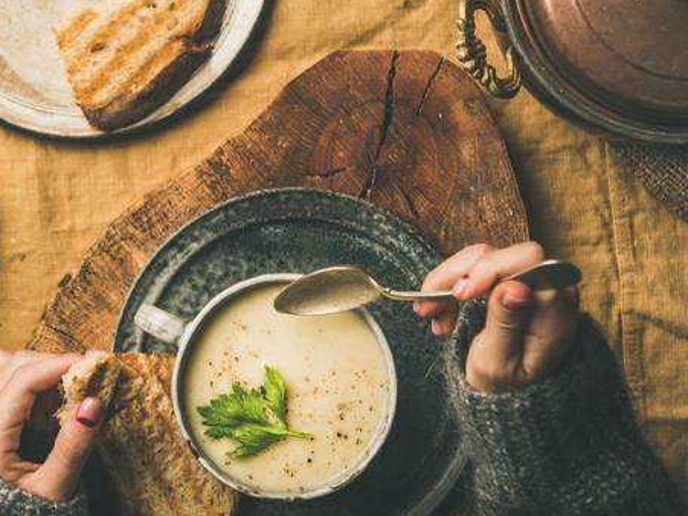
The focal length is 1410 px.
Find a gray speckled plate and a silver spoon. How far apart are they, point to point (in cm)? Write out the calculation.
Gray speckled plate: pixel (409, 339), depth ~ 80.4 cm
Silver spoon: pixel (368, 290), depth ~ 74.6 cm
Gap in the image plane ~ 4.4 cm
Depth gap = 80.4 - 74.6 = 5.8 cm
Distance = sqrt(gap in the image plane**2 + depth gap**2) = sqrt(4.4**2 + 5.8**2) = 7.3 cm
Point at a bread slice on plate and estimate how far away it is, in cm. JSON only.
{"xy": [151, 454], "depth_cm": 79.5}
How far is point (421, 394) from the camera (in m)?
0.805
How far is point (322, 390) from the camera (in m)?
0.759
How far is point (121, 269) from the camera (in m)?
0.818
